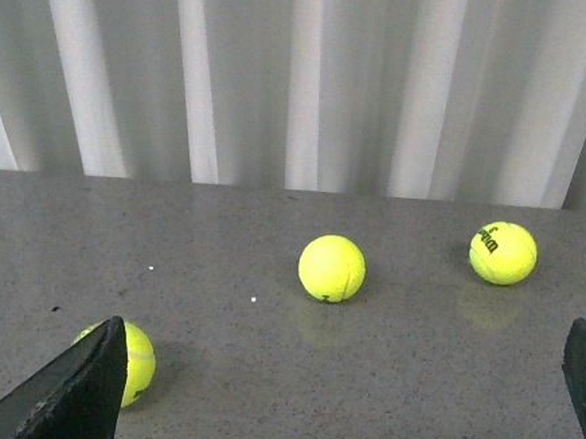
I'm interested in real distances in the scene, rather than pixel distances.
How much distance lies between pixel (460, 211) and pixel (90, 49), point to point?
I get 53.2 cm.
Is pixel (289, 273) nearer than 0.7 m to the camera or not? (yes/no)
Yes.
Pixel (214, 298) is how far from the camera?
I'd estimate 54.2 cm.
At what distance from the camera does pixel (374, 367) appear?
The camera is 47.4 cm from pixel (374, 367).
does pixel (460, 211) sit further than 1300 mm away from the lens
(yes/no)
No.
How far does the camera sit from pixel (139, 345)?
41.3 cm.
